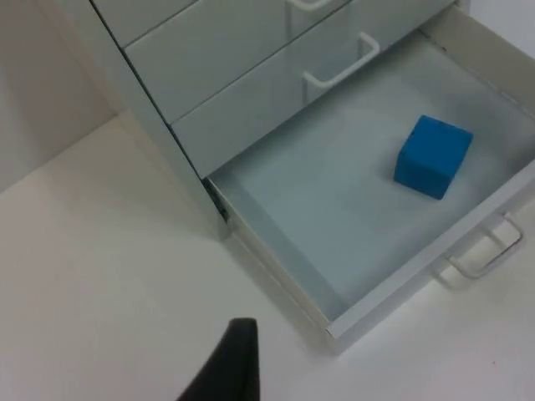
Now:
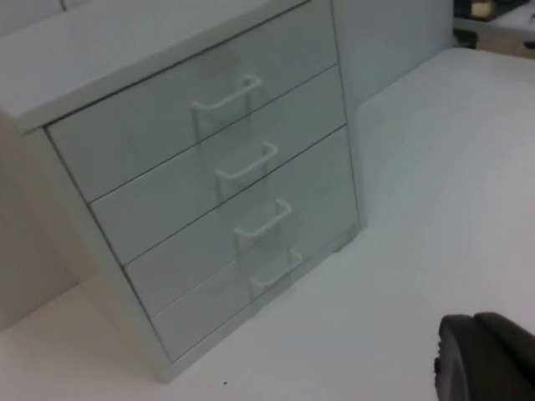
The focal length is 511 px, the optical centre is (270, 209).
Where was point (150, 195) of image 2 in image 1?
[200, 33]
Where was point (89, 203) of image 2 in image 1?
[124, 47]
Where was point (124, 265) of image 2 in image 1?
[171, 123]
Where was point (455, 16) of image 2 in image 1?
out of view
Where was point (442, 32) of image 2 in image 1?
out of view
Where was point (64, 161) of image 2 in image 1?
out of view
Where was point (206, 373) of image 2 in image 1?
[262, 233]
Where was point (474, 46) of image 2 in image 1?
out of view
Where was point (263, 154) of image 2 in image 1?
out of view
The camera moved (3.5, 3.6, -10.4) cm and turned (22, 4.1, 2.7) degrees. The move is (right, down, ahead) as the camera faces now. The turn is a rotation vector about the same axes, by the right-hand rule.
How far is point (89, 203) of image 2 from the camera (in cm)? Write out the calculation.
Same point in image 1: (124, 47)
Lens distortion: small
Without the rotation = (124, 47) rotated by (-22, -4.1, -2.7) degrees = (88, 255)
Disparity in y = 255 - 203 = 52 px
Pixels from centre = 255 - 209 = 46 px
Depth = (focal length · move down - pixels from centre · move ahead) / disparity = (511 · 3.6 - 46 · (-10.4)) / 52 = (1839.6 - (-478.4)) / 52 = 2318 / 52 = 44.6 cm
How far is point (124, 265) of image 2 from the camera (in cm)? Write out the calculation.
Same point in image 1: (171, 123)
Lens distortion: small
Without the rotation = (171, 123) rotated by (-22, -4.1, -2.7) degrees = (131, 328)
Disparity in y = 328 - 265 = 63 px
Pixels from centre = 328 - 209 = 119 px
Depth = (focal length · move down - pixels from centre · move ahead) / disparity = (511 · 3.6 - 119 · (-10.4)) / 63 = (1839.6 - (-1237.6)) / 63 = 3077.2 / 63 = 48.8 cm
